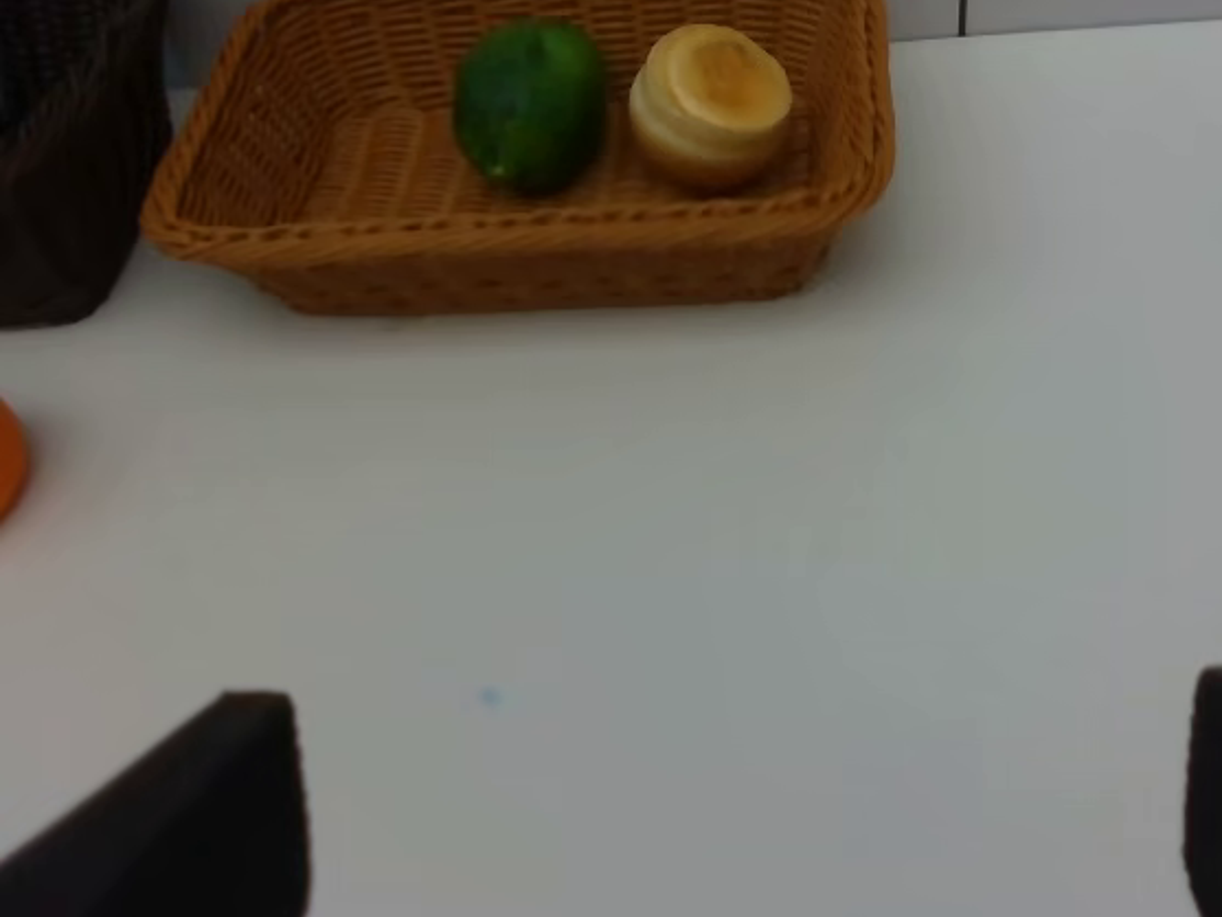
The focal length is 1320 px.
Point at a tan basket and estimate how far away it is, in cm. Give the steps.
Position in the image: (525, 284)
Edges: (160, 168), (893, 115)
Size in pixels = √((893 − 160)² + (168 − 115)²) = 735 px
Real size ≈ 29.2 cm
Depth = focal length × real size ÷ size in pixels = 1320 × 29.2 ÷ 735 = 52.4 cm
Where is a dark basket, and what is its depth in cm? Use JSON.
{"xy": [64, 117], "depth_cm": 52.7}
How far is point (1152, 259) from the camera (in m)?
0.541
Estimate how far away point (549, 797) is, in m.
0.407
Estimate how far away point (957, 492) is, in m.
0.470
